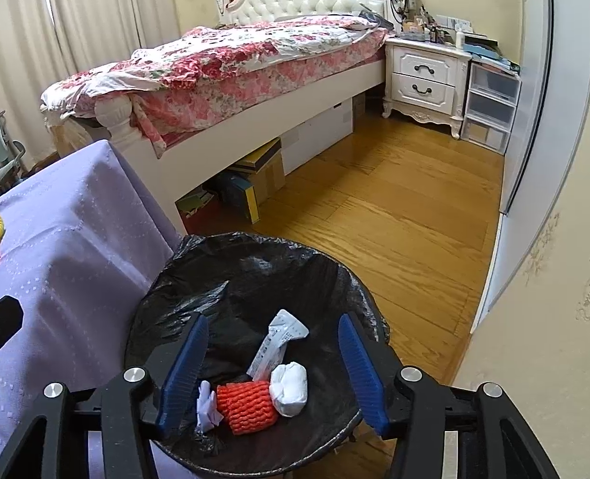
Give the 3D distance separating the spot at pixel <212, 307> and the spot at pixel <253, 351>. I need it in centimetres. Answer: Looks like 7.5 cm.
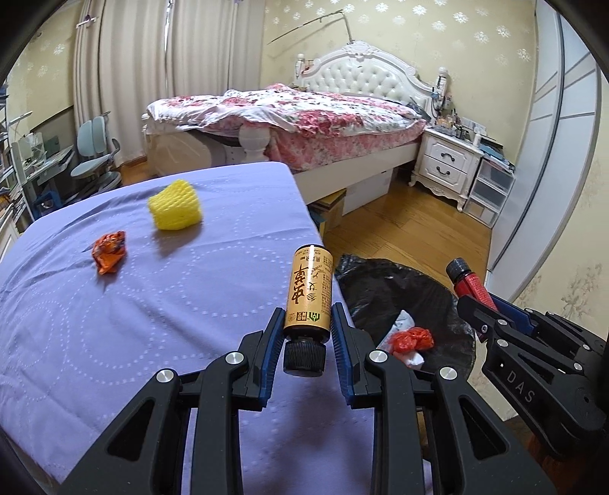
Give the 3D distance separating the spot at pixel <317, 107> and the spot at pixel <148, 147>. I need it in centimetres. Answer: Looks like 169.6 cm.
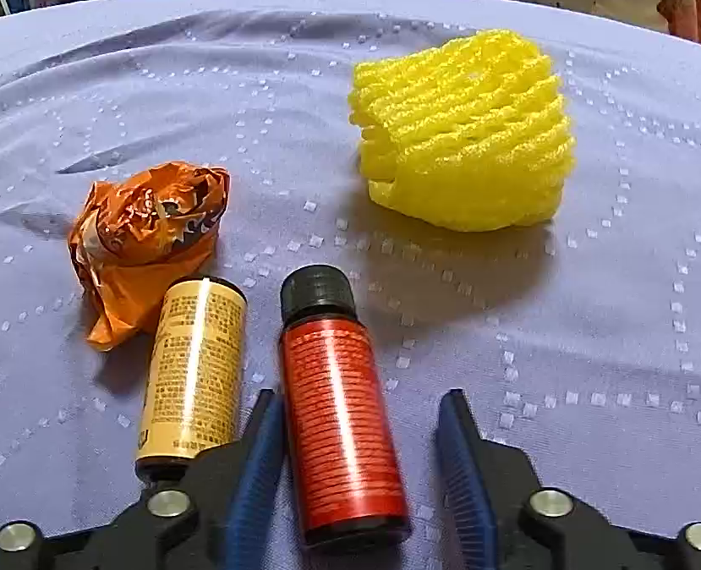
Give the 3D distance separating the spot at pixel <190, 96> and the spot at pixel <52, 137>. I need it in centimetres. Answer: Looks like 7.6 cm.
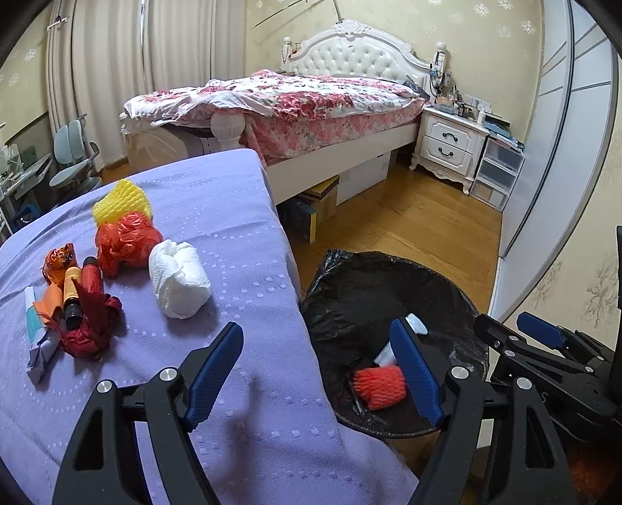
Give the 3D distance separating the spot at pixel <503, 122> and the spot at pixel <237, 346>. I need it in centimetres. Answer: Looks like 226.1 cm.
